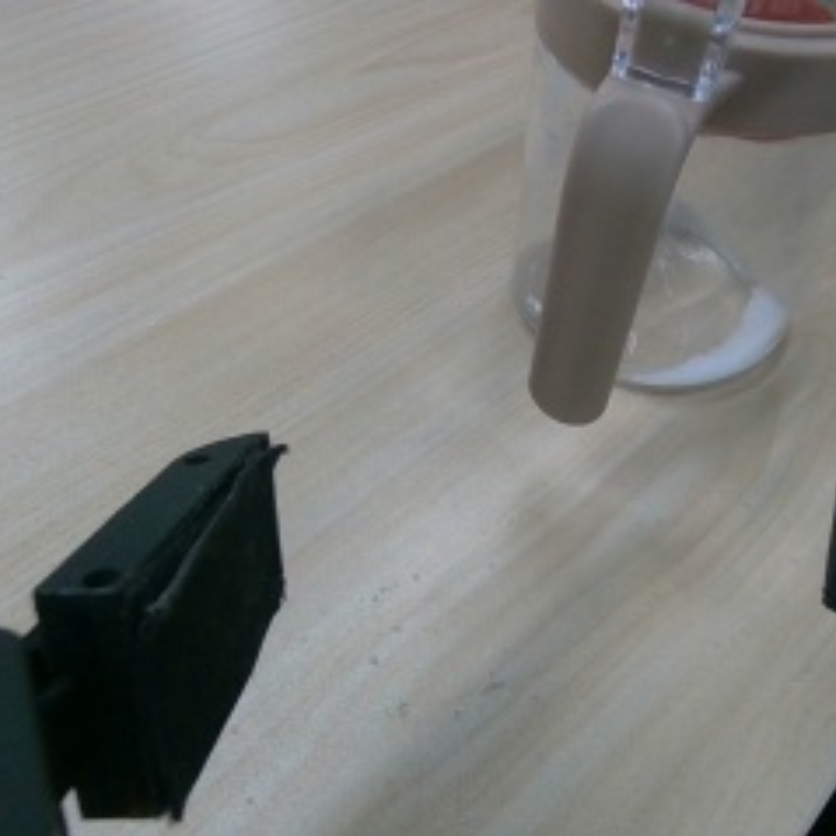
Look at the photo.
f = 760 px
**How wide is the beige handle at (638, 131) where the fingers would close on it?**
1.7 cm

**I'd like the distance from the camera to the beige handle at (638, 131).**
11.9 cm

